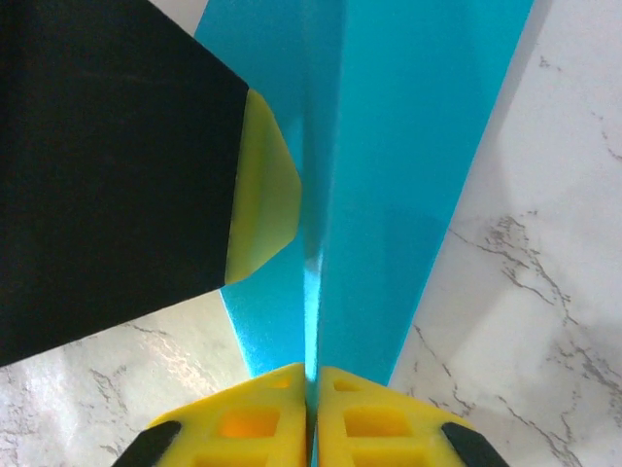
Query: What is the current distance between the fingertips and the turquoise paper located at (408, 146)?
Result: About 68 millimetres.
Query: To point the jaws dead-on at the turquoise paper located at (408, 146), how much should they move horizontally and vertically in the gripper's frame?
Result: 26 millimetres to the right; 50 millimetres up.
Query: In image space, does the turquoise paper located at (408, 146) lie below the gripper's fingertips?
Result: No.
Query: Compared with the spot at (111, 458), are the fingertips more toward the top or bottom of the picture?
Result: Top.
